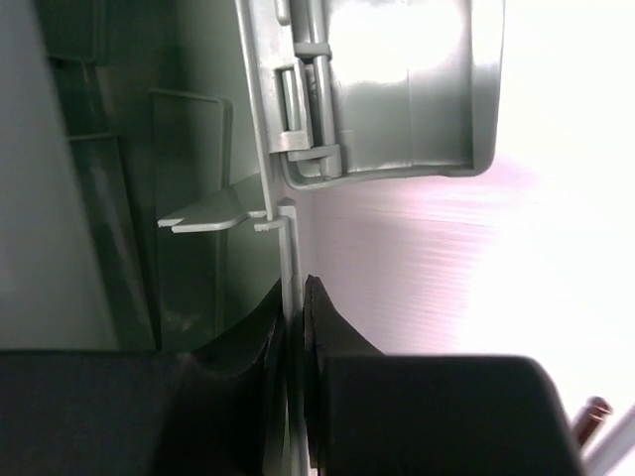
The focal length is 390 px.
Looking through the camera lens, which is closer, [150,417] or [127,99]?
[150,417]

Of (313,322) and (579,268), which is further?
(579,268)

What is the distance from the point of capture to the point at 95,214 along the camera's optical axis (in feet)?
0.765

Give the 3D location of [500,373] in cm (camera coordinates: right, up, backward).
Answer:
(1.6, -1.1, -3.3)

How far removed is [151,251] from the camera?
23.9cm

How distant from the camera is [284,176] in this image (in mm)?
117

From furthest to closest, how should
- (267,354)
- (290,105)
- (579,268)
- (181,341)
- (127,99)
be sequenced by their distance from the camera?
(181,341) > (127,99) > (579,268) > (290,105) > (267,354)

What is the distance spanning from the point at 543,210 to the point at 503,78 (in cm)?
6.5

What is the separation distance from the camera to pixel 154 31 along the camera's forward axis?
0.198 m

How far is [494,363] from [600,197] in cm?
18.9

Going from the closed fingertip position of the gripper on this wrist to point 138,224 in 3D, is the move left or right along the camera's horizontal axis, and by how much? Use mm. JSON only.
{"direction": "left", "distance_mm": 103}

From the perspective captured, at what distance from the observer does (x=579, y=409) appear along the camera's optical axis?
8.35 inches

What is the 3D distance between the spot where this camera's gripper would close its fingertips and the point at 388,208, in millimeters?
75

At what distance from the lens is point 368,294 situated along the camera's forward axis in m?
0.216

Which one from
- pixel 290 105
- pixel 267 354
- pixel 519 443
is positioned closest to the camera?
pixel 519 443

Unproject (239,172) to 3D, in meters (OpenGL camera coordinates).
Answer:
(-0.043, 0.039, -0.212)

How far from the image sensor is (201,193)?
220 mm

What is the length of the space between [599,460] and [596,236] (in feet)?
0.440

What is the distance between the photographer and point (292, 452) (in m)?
0.116

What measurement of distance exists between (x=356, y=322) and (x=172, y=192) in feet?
0.427

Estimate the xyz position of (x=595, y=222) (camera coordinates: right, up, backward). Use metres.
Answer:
(0.132, 0.010, -0.183)

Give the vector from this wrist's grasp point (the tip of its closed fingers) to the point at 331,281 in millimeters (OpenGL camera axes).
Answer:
(14, -4, -68)

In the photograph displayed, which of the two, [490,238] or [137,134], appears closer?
[490,238]

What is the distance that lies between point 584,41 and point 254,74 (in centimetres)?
14.9

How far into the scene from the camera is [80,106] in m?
0.215

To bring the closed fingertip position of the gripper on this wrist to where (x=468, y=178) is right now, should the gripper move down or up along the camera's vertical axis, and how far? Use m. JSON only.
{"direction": "up", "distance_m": 0.048}

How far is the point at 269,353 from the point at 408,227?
136 mm
